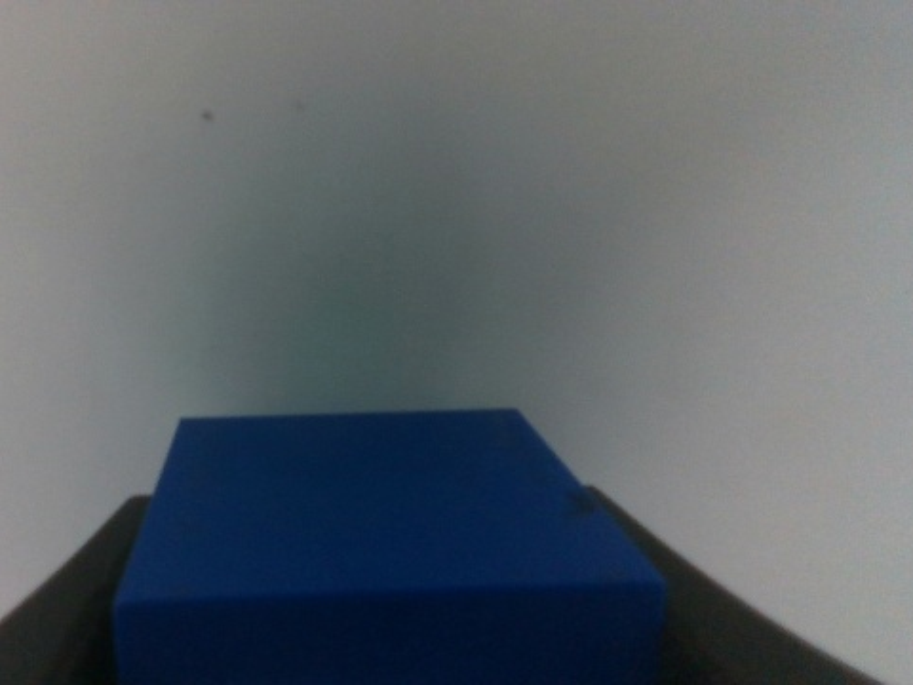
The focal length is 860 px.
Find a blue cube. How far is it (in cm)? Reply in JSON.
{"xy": [377, 548], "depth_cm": 9.9}
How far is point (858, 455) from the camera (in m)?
0.178
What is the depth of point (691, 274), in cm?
16.4
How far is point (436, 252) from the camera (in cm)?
15.7
